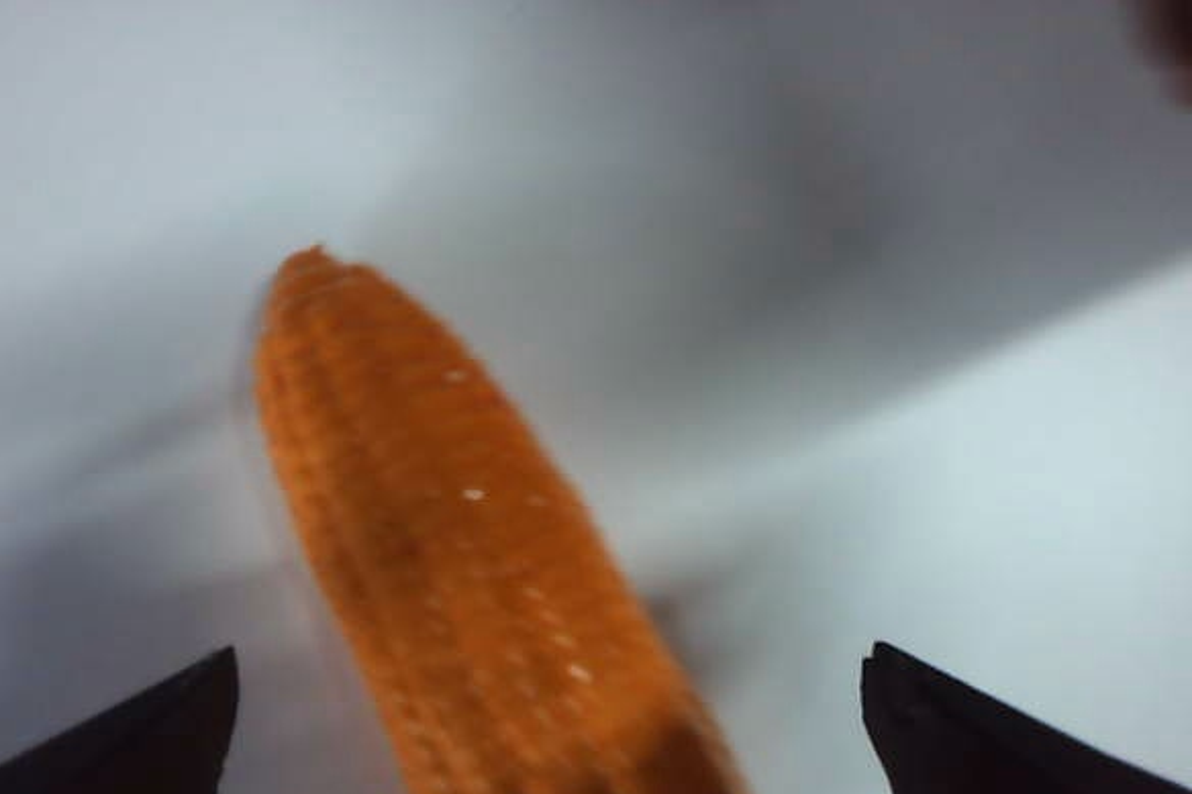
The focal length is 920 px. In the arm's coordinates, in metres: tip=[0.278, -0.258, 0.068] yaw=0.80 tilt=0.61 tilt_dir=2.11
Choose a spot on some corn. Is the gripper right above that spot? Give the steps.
Corn: pixel (499, 656)
Where the gripper would land: (553, 678)
Gap right in the picture ≈ -0.008 m
Gap up in the picture ≈ 0.003 m
Picture right, in the arm's axes = (cos(yaw), sin(yaw)) = (cos(0.80), sin(0.80)) = (0.697, 0.717)
Picture up, in the arm's axes = (-sin(yaw), cos(yaw)) = (-0.717, 0.697)
Move = gap right × picture right + gap up × picture up = -0.008 × (0.697, 0.717) + 0.003 × (-0.717, 0.697) = (-0.008, -0.004) m
New position = tip + move = (0.278, -0.258) + (-0.008, -0.004) = (0.270, -0.262) m
Length of the move = √((-0.008)² + (-0.004)²) = 0.009 m
Lined up (within 0.02 m)? 0.009 < 0.02, so yes
